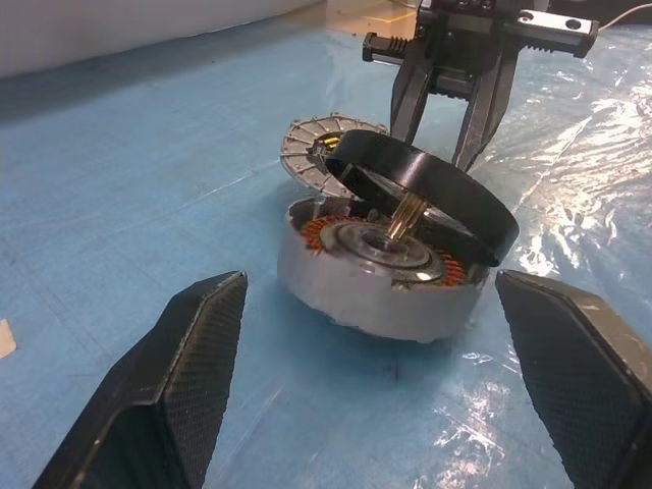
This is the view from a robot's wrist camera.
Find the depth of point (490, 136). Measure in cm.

Approximately 17.8 cm

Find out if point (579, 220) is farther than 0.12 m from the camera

Yes

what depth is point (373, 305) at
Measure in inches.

Approximately 6.0 in

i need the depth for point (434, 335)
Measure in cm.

Approximately 16.0 cm

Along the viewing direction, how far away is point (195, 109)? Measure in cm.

Approximately 41.8 cm

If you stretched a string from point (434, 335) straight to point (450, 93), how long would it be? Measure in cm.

Approximately 12.7 cm

